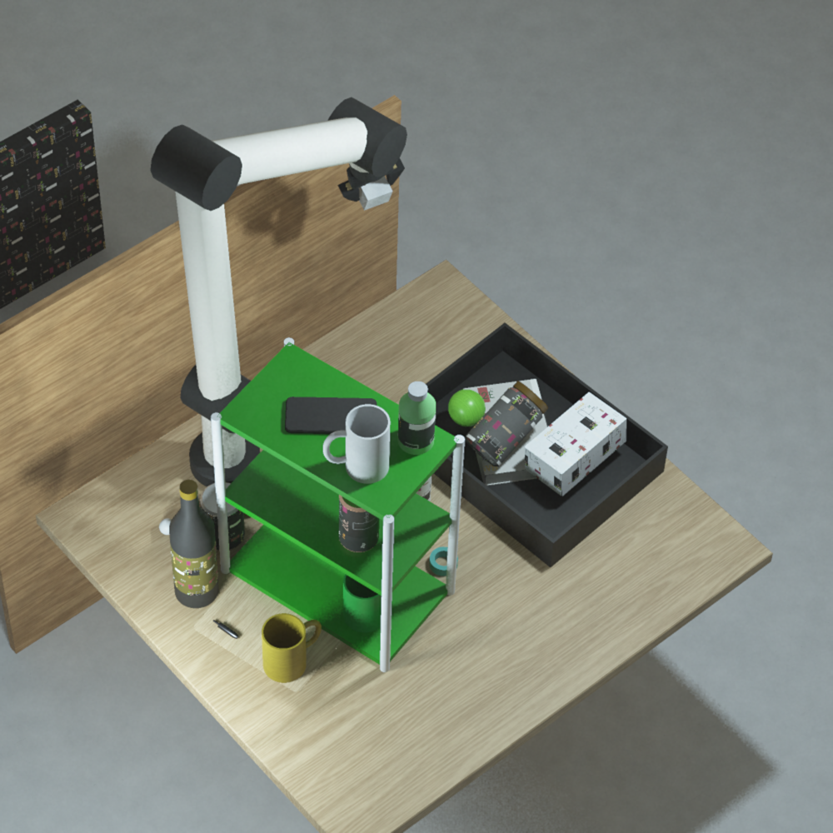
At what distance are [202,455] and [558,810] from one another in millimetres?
1003

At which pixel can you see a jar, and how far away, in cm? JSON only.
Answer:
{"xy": [506, 424], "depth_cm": 449.5}

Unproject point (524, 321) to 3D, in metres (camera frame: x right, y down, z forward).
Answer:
(0.237, -0.208, 5.638)

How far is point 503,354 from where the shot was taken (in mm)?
4757

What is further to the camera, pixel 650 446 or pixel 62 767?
pixel 62 767

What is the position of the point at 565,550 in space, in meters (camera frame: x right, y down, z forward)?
(0.259, 0.233, 4.469)

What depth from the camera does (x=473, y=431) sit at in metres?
4.51

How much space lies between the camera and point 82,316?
4.50m

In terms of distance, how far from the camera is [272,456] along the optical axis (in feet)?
14.18

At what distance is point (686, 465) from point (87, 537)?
4.843ft

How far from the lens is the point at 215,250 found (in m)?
4.07

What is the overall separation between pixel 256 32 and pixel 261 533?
6.704 feet

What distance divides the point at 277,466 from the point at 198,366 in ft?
0.72

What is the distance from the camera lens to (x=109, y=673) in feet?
16.59

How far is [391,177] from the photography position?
447.4 centimetres

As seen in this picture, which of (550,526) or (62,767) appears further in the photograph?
(62,767)

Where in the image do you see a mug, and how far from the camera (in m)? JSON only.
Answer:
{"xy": [286, 646], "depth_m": 4.350}

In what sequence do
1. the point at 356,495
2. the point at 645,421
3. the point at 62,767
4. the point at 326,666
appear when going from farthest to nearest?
the point at 645,421 > the point at 62,767 > the point at 326,666 > the point at 356,495

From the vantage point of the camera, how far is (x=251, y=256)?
186.52 inches
